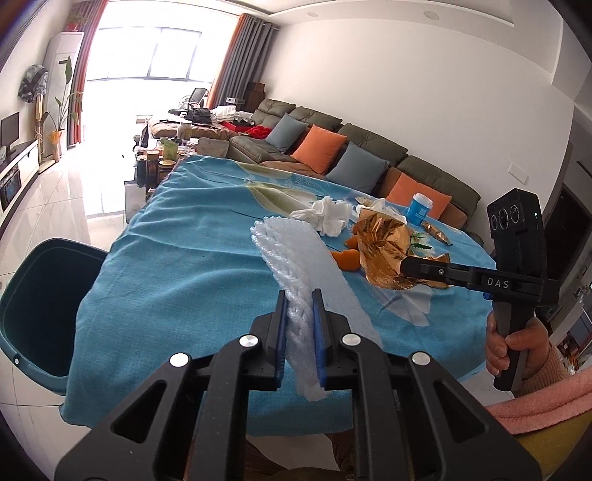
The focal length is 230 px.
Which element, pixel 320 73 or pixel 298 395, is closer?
pixel 298 395

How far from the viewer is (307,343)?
0.103m

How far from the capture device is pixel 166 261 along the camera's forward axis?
0.190 metres

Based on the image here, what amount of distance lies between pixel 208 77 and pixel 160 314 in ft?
17.458

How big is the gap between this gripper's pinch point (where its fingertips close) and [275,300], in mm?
76

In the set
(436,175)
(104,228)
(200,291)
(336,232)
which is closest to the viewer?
(200,291)

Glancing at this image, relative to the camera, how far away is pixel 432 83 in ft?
4.606

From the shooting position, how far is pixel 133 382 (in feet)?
0.302

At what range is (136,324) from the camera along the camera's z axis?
12.6 centimetres

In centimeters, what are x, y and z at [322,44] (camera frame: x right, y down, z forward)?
(30.7, -255.8, 219.3)

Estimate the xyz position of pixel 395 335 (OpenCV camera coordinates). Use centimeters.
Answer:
(10.0, 10.1, 20.6)

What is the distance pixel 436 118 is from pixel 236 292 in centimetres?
206.6

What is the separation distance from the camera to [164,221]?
0.233m

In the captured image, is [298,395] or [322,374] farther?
[298,395]

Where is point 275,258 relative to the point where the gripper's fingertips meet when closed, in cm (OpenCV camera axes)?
(-1.4, -2.2, 0.9)

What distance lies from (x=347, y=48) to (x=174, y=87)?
3.557 m

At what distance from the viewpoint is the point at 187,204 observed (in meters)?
0.281

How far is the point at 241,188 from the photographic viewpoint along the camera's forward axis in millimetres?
347

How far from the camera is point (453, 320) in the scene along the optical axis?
0.252 m

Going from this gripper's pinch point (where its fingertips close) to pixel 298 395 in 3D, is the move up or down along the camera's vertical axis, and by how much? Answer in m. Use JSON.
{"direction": "down", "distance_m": 0.072}

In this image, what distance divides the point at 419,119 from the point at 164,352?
2.169 m

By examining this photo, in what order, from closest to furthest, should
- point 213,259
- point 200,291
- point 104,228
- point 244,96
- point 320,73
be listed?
point 200,291, point 213,259, point 104,228, point 320,73, point 244,96

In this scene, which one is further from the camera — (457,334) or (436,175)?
(436,175)

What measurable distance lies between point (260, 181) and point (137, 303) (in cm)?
34.4

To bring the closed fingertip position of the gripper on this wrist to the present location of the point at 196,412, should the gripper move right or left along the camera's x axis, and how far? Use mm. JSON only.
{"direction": "left", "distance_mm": 35}

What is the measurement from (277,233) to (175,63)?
207.06 inches

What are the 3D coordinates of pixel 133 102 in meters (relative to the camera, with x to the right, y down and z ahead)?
(-3.291, -2.692, 3.004)
